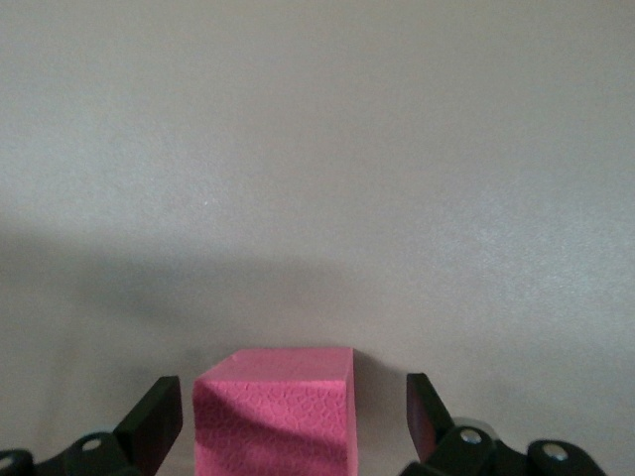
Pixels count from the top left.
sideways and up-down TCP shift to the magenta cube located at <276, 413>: Left: 0.005 meters, then down: 0.000 meters
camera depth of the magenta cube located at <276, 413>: 0.139 meters
